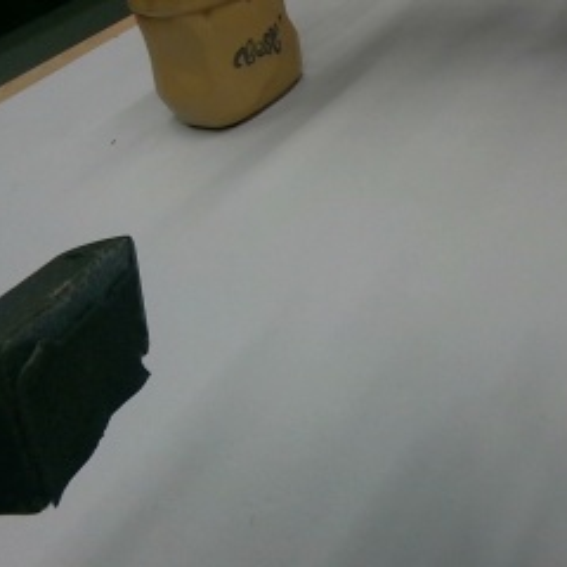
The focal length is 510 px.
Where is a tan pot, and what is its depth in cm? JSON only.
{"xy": [220, 41], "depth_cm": 24.7}
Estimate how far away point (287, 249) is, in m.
0.204
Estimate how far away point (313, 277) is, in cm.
19.1
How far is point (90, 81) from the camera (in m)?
0.371
